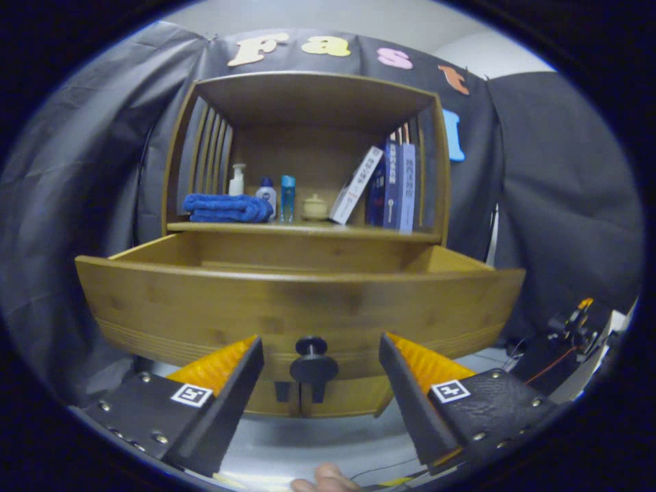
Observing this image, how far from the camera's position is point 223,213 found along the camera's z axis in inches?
15.57

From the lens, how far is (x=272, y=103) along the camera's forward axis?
47.1cm

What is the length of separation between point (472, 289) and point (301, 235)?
27.1cm

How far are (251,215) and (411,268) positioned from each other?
14.35 inches

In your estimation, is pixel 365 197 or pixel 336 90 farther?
pixel 365 197

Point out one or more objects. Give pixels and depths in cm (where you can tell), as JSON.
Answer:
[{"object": "white pump bottle", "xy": [237, 180], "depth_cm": 59.7}, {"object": "folded blue towel", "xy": [228, 208], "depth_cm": 39.3}, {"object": "wide wooden drawer", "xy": [298, 300]}, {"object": "round black knob", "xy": [313, 366]}, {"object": "white book", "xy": [356, 185], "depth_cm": 54.1}, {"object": "brown wooden cabinet", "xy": [307, 110], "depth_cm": 52.5}]

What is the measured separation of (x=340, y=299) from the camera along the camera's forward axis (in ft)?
0.484

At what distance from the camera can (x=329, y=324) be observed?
15.2 cm

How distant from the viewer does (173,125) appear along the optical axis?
57.4 centimetres

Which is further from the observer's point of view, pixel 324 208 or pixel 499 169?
pixel 499 169

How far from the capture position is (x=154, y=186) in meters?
0.591

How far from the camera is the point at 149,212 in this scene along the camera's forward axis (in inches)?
23.51

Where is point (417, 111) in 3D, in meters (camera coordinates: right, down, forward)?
(0.237, -0.413, 0.454)

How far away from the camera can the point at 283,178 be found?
23.60 inches

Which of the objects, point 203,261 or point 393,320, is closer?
point 393,320

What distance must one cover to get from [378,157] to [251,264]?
438 mm

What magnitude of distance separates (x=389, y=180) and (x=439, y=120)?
219 mm

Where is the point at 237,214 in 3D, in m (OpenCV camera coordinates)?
(-0.173, -0.070, 0.401)
